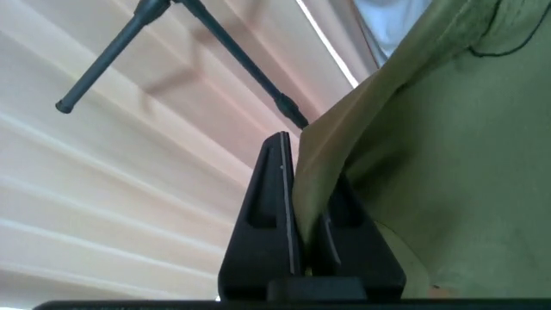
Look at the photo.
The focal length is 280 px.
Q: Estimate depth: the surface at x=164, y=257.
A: approx. 1.096 meters
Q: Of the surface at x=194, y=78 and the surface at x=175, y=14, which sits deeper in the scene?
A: the surface at x=194, y=78
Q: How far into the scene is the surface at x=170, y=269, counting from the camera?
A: approx. 1.155 meters
